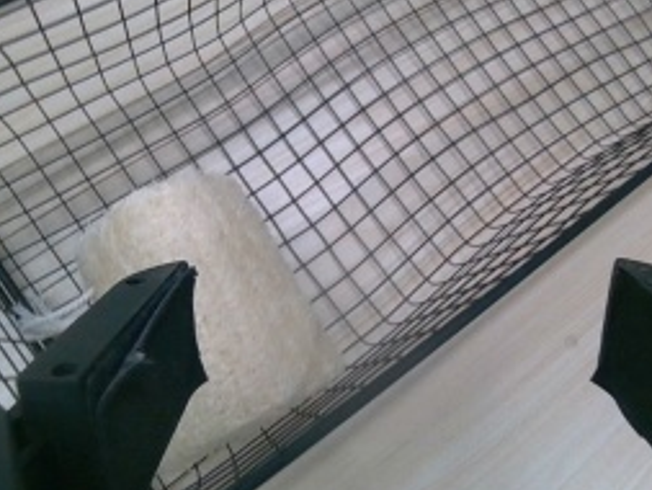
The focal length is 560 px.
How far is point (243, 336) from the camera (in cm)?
15.5
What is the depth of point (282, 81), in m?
0.25
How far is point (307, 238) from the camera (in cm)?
23.7
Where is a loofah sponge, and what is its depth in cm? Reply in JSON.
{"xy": [186, 220], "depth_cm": 16.6}
